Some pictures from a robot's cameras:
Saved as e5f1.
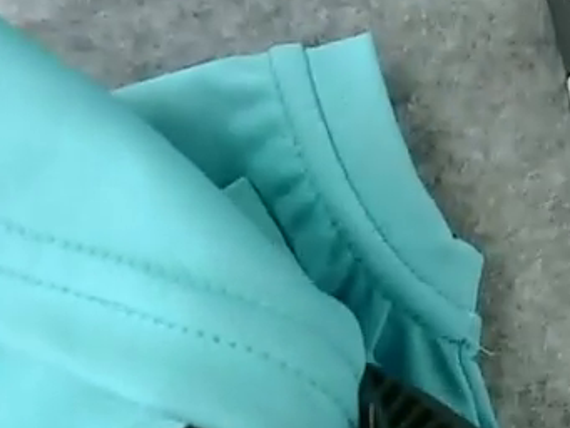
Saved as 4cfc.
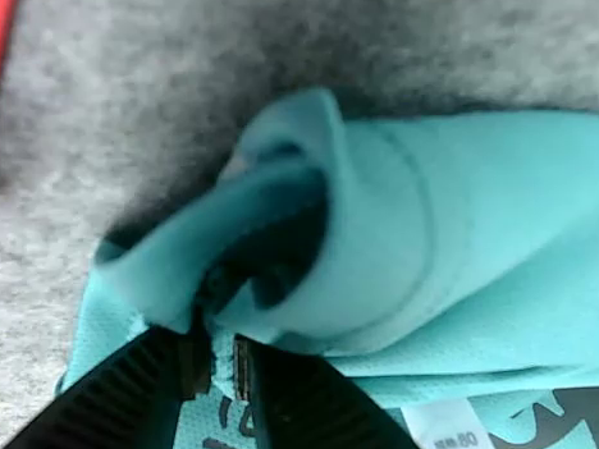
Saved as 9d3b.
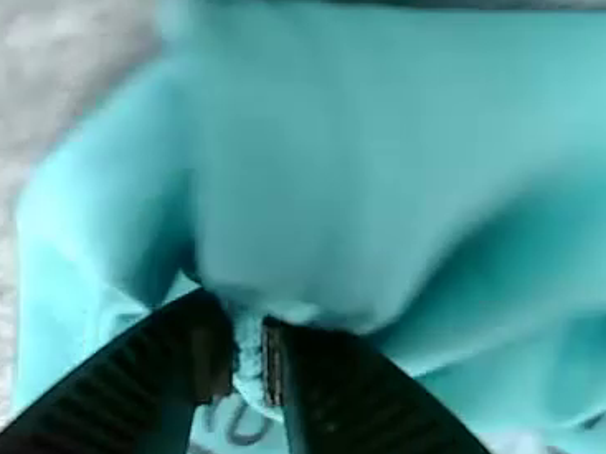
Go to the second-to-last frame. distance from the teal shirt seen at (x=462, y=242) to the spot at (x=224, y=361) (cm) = 5.8
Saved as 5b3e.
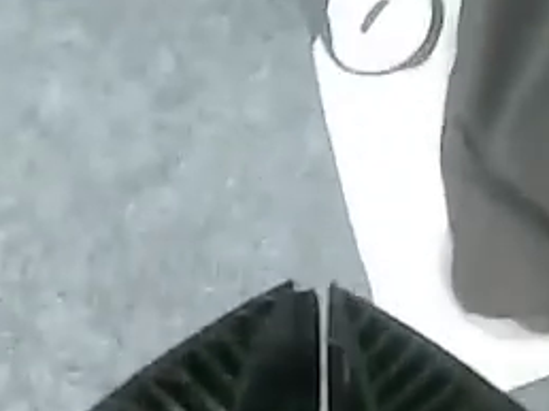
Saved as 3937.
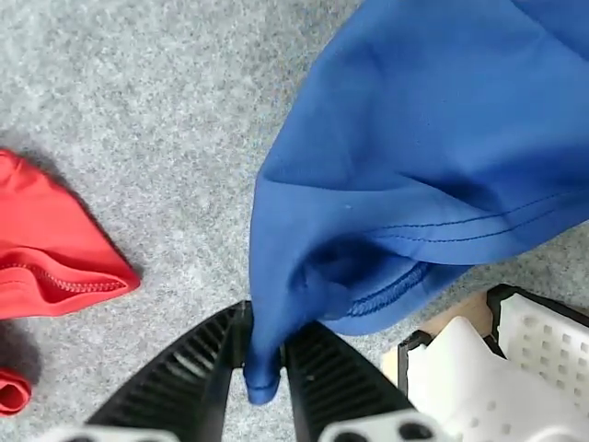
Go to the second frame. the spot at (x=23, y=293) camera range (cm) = 10.9
